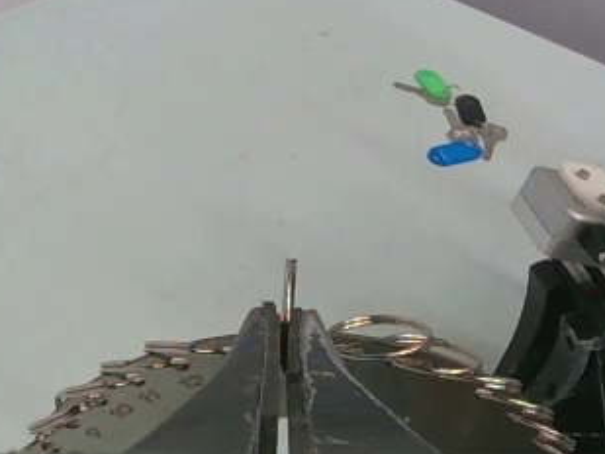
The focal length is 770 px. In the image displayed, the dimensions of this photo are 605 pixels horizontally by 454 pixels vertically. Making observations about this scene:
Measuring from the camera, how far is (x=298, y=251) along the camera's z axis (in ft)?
1.756

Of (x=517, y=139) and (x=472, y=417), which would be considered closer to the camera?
(x=472, y=417)

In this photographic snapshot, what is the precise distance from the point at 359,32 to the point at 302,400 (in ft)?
2.320

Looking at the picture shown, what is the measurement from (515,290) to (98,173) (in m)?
0.315

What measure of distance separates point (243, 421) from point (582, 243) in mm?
270

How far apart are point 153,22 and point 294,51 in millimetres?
139

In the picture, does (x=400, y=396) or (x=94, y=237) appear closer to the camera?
(x=400, y=396)

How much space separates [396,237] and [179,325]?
17.4cm

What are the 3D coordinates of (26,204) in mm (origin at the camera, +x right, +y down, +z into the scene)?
(-195, -16, 538)

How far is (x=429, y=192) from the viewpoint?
0.599 metres

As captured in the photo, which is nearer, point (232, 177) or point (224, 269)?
point (224, 269)

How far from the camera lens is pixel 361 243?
549 mm

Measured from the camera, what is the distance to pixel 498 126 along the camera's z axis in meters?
0.674

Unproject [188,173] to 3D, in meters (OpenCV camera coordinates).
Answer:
(-0.087, -0.041, 0.583)

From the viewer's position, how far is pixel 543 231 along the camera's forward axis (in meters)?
0.343

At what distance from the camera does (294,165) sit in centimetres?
60.4

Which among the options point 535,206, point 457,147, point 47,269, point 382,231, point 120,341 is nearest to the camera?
point 535,206

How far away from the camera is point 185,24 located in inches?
29.07

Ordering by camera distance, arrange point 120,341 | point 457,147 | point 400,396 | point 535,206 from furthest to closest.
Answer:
point 457,147
point 120,341
point 535,206
point 400,396

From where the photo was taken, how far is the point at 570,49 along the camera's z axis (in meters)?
0.864

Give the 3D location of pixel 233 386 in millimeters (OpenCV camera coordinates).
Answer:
(-9, 21, 102)

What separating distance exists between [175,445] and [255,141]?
0.546m

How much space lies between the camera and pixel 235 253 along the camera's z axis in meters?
0.528
